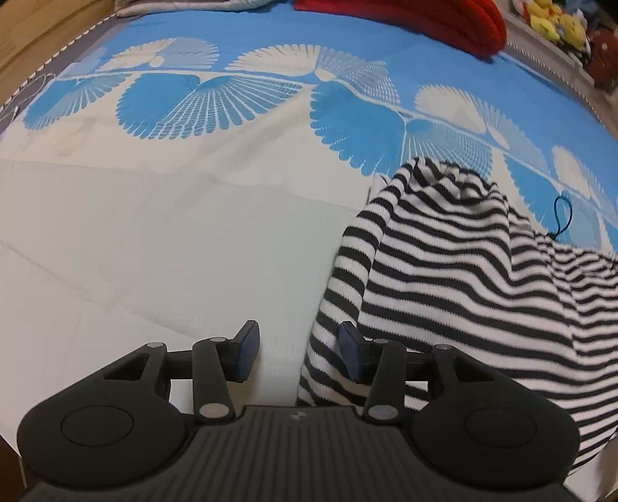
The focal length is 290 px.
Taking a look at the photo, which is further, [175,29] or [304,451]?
[175,29]

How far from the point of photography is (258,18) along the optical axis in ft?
1.57

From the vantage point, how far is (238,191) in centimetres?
26.1

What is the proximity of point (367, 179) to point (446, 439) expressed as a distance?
0.26 m

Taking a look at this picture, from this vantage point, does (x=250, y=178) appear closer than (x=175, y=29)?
Yes

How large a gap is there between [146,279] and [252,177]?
0.14 meters

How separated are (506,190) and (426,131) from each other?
0.14 m

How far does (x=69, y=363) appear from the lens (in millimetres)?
176

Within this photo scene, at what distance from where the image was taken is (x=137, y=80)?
34.8cm

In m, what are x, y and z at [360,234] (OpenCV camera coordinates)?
(0.043, -0.017, 0.206)

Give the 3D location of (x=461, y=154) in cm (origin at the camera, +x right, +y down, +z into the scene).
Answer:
(21.3, -13.8, 32.2)

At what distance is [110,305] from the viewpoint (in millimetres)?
204

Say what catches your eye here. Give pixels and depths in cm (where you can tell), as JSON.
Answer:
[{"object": "blue-and-white fan-patterned bed cover", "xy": [192, 212], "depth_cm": 24.8}, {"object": "black-and-white striped knit garment", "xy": [443, 270]}]

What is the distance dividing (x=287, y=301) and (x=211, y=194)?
0.410ft

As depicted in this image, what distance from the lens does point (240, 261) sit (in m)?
0.23

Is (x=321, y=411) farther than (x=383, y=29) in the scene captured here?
No

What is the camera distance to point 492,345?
154 millimetres

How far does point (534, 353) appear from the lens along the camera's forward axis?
0.14 m
